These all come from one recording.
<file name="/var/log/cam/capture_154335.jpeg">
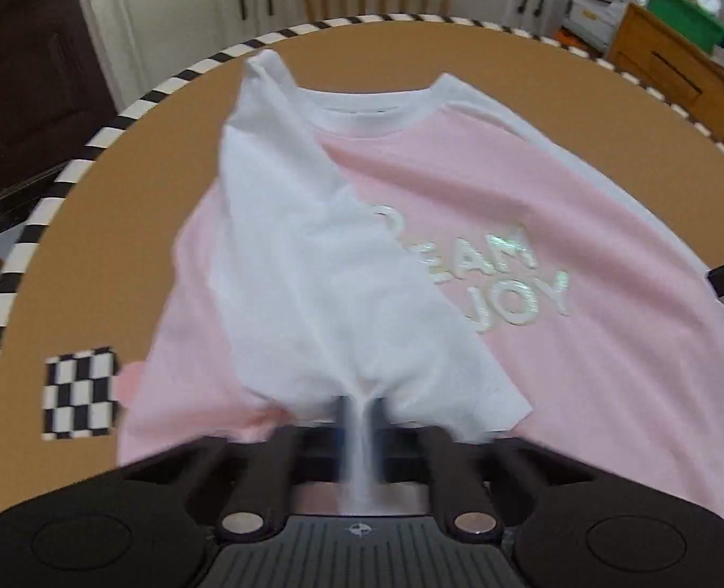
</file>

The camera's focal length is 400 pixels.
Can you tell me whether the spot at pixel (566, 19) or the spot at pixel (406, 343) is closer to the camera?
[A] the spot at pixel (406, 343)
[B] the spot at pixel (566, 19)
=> [A] the spot at pixel (406, 343)
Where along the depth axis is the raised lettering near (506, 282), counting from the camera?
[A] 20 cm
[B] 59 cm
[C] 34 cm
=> [A] 20 cm
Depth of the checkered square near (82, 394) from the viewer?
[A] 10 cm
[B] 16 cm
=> [B] 16 cm
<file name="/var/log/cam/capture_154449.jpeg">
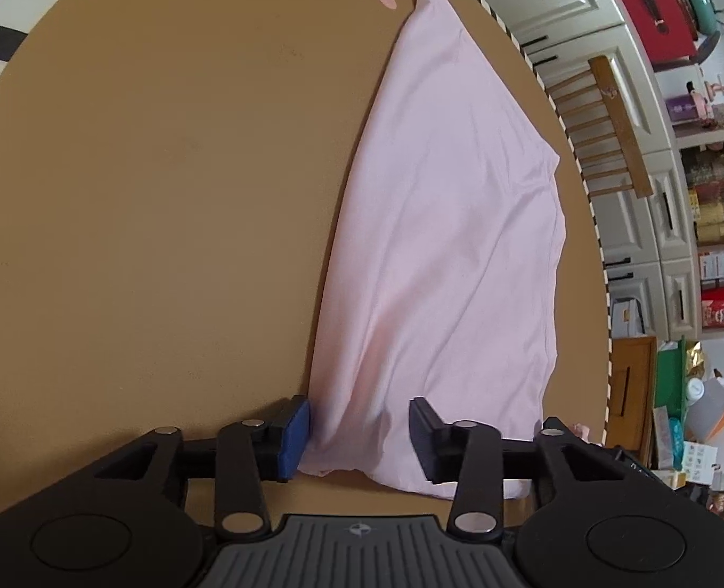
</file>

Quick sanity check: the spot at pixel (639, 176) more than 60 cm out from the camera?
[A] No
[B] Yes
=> [B] Yes
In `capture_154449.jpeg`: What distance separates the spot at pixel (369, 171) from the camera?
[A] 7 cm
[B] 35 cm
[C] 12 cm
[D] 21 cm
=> [D] 21 cm
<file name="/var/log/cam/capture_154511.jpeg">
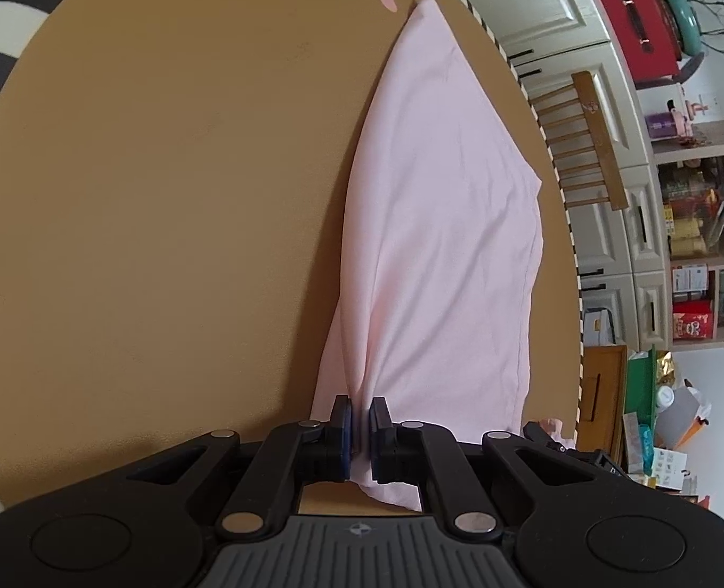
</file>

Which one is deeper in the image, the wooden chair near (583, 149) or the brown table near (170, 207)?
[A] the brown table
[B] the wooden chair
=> [B] the wooden chair
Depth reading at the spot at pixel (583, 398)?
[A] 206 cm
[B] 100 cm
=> [B] 100 cm
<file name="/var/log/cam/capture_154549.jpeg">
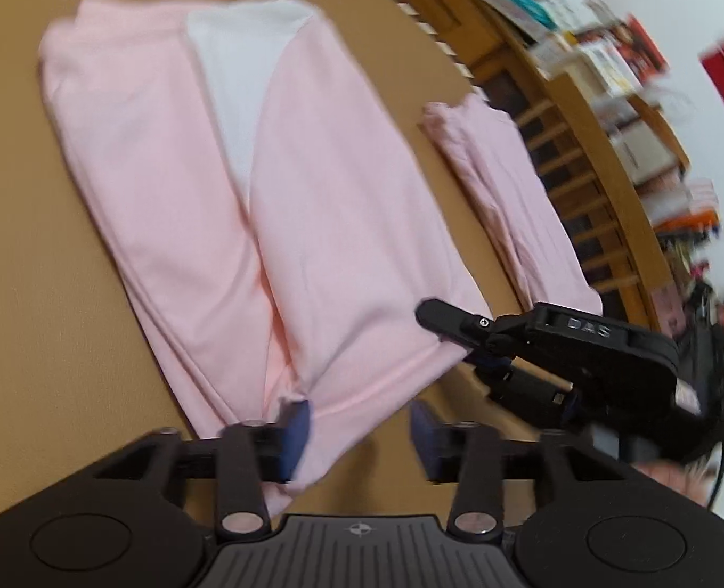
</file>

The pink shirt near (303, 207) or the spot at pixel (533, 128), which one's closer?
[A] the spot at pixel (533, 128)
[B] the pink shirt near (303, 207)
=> [B] the pink shirt near (303, 207)
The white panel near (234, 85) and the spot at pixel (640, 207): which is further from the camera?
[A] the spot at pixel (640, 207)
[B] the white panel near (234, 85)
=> [A] the spot at pixel (640, 207)
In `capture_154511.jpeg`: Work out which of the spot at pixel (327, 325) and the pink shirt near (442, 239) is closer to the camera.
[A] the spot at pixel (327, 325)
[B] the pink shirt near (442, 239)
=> [A] the spot at pixel (327, 325)
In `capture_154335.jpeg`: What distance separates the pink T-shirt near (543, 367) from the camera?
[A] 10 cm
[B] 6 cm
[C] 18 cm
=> [C] 18 cm
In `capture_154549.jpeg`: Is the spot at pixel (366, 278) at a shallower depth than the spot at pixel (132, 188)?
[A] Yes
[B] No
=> [B] No
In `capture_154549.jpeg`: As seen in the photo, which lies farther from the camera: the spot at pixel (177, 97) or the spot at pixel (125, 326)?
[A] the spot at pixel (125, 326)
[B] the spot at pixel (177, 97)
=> [B] the spot at pixel (177, 97)
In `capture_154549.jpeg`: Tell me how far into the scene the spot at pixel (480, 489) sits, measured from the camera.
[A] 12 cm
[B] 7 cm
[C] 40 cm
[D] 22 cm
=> [B] 7 cm
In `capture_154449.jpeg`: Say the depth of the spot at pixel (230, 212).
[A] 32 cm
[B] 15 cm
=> [B] 15 cm
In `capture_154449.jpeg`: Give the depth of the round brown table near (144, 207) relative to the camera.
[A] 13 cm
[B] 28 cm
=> [A] 13 cm
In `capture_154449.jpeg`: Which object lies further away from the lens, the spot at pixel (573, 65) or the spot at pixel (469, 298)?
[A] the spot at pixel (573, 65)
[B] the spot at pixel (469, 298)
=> [A] the spot at pixel (573, 65)
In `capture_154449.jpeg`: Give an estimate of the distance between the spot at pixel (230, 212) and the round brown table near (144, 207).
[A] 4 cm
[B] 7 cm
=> [A] 4 cm
